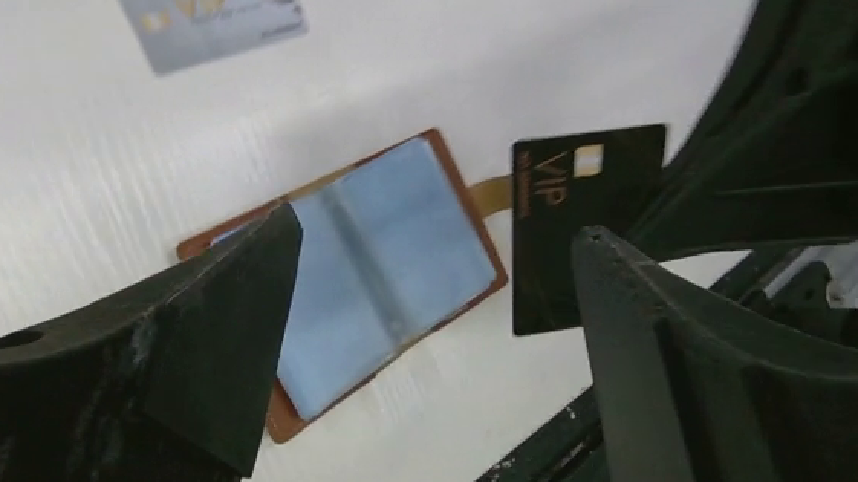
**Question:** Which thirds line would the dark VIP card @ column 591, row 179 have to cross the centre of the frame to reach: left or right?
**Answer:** left

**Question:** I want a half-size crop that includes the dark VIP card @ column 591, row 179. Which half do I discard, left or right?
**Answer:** left

